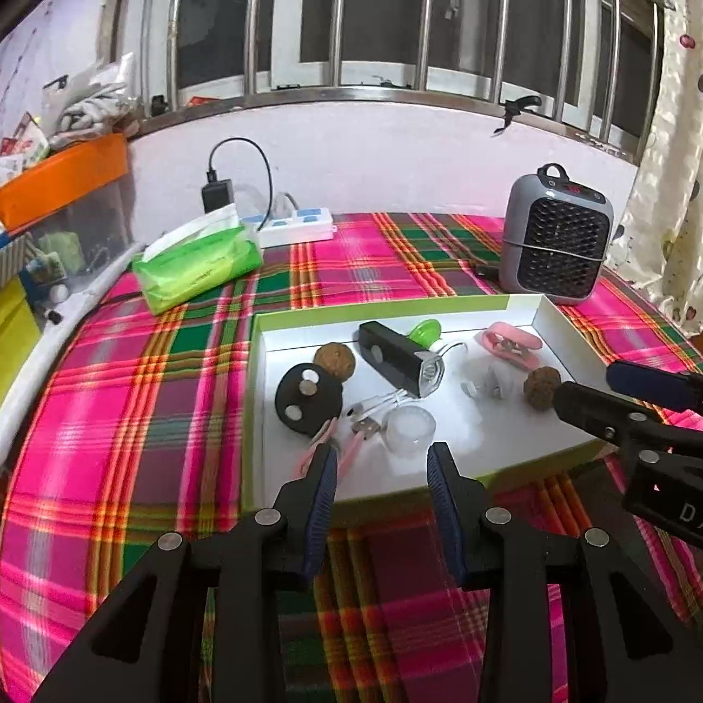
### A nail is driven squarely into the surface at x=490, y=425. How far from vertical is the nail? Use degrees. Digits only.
2

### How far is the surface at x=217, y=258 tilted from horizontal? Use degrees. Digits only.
27

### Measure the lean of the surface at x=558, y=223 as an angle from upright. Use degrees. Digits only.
4

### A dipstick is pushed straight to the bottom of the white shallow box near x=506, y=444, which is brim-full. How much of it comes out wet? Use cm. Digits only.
3.4

